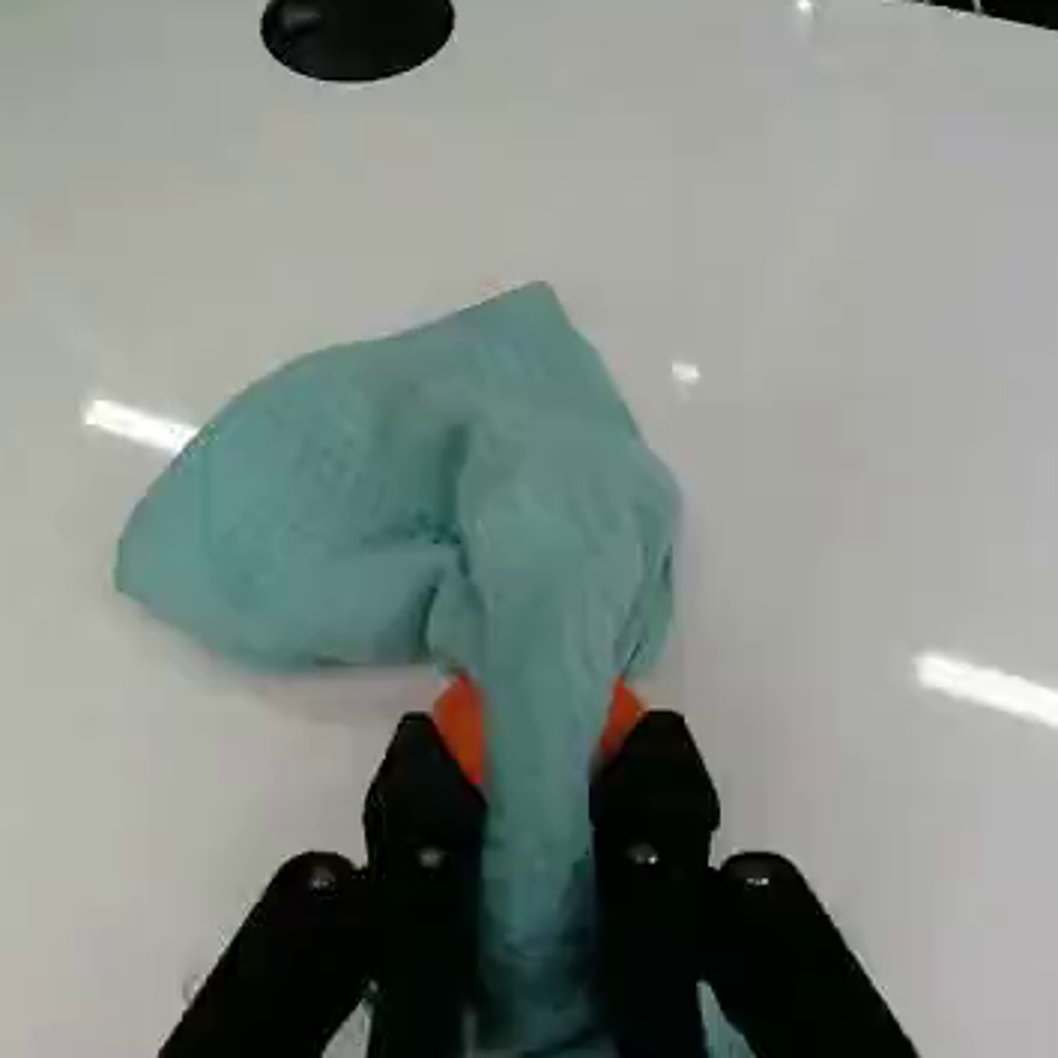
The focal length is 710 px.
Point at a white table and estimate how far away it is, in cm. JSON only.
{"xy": [1044, 455], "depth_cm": 24.0}
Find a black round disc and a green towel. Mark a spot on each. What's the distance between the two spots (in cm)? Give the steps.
Black round disc: at (357, 22), depth ~ 32.9 cm
Green towel: at (566, 530), depth ~ 15.1 cm
Offset in the image plane ~ 26.3 cm
Depth offset = 32.9 - 15.1 = 17.8 cm
Distance = sqrt(offset in the image plane**2 + depth offset**2) = sqrt(26.3**2 + 17.8**2) = 31.8 cm
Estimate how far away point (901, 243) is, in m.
0.277
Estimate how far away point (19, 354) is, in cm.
25.7
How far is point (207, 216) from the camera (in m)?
0.283
